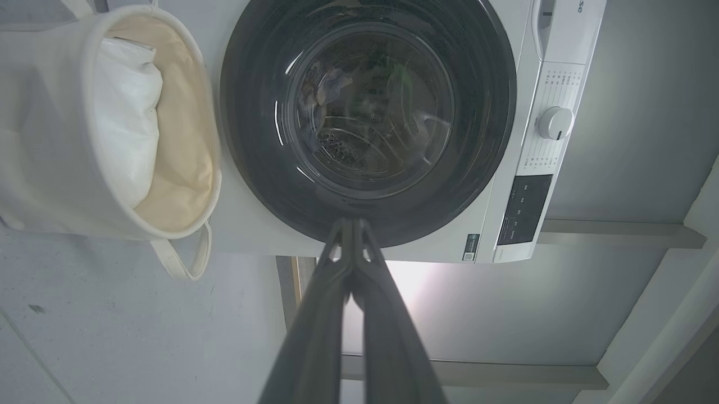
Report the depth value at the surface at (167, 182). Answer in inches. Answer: Close to 14.3 inches.
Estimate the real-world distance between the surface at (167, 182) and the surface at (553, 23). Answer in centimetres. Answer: ~60.2 centimetres
